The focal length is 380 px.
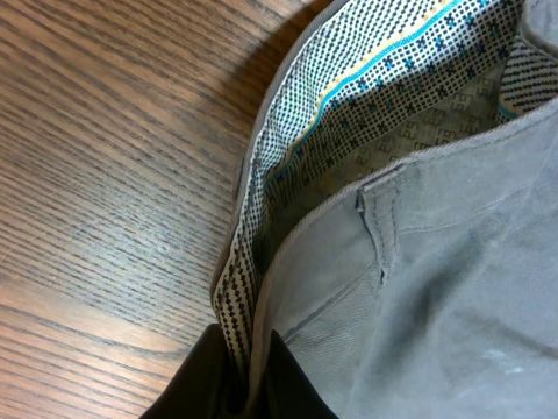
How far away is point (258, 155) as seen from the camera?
0.114 m

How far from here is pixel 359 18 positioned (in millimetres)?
111

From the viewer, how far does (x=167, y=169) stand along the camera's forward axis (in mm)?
127

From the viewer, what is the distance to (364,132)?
0.426 ft

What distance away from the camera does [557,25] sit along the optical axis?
4.86 inches

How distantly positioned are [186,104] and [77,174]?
0.045 m

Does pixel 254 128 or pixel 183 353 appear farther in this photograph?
pixel 183 353

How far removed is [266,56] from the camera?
115 millimetres

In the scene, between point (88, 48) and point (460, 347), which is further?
point (460, 347)

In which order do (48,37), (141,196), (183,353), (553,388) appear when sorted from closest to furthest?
(48,37)
(141,196)
(183,353)
(553,388)

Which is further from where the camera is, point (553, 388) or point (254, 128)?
point (553, 388)

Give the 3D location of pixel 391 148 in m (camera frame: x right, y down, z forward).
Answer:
(0.038, -0.021, 0.134)

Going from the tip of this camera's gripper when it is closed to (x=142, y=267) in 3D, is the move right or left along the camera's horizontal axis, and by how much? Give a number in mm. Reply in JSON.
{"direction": "left", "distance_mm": 43}

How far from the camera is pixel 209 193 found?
13.2 centimetres

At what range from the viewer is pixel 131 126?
119 mm

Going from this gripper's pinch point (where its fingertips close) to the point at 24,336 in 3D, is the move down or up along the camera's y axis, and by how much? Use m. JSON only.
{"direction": "down", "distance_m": 0.020}

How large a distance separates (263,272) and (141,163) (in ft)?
0.198

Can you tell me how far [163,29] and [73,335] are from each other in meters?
0.127

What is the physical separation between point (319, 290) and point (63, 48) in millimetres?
120

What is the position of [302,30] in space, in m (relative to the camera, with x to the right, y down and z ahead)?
(0.007, -0.053, 0.113)

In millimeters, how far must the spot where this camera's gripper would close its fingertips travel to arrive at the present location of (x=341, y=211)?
63

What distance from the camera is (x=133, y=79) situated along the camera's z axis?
0.370ft

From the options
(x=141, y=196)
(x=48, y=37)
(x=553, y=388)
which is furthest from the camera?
(x=553, y=388)

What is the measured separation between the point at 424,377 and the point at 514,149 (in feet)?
0.370

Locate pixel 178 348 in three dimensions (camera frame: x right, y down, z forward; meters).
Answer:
(-0.044, 0.061, 0.162)

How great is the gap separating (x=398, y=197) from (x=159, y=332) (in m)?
0.111

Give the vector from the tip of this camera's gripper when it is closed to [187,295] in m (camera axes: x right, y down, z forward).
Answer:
(-0.027, 0.001, 0.055)
